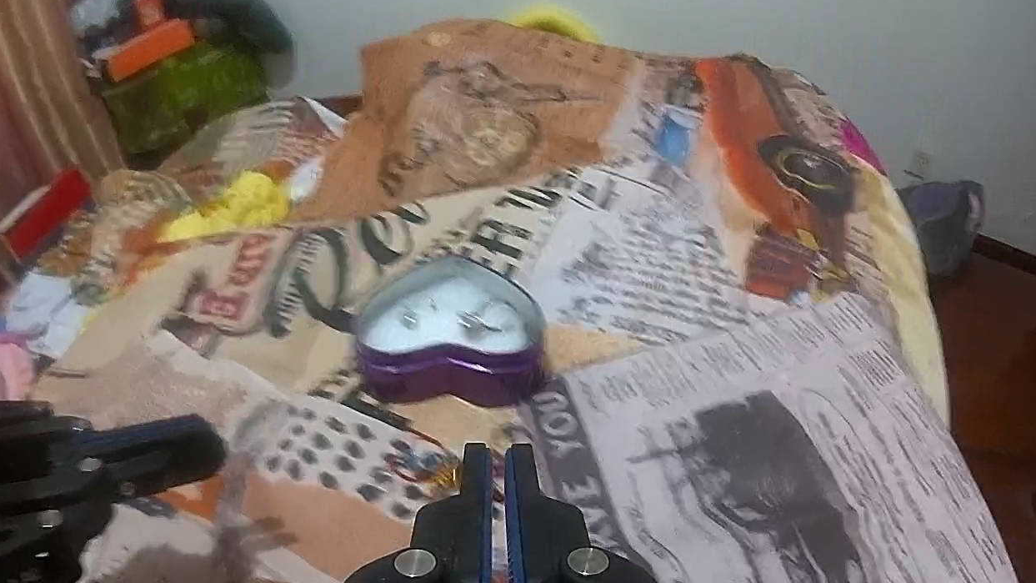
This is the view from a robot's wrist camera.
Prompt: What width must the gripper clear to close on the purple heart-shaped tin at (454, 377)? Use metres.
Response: about 0.099 m

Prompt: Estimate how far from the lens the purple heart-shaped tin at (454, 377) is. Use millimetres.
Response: about 259 mm

